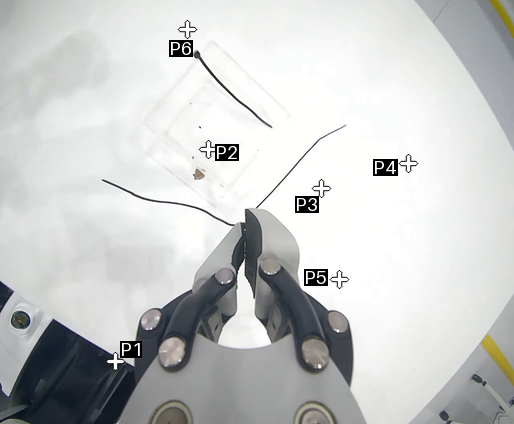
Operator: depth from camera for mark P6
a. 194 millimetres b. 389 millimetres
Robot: a
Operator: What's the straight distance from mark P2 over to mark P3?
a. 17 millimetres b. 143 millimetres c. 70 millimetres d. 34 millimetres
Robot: b
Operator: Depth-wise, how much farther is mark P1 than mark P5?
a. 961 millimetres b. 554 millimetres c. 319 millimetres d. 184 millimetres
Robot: d
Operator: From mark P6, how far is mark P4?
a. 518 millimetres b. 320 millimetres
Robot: b
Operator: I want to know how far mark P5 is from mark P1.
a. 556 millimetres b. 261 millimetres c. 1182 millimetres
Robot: a
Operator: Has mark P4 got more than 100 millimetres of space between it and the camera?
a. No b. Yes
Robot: b
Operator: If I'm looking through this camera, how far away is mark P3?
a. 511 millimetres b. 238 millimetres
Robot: b
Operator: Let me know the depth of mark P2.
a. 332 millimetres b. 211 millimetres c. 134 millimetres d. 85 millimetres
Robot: b
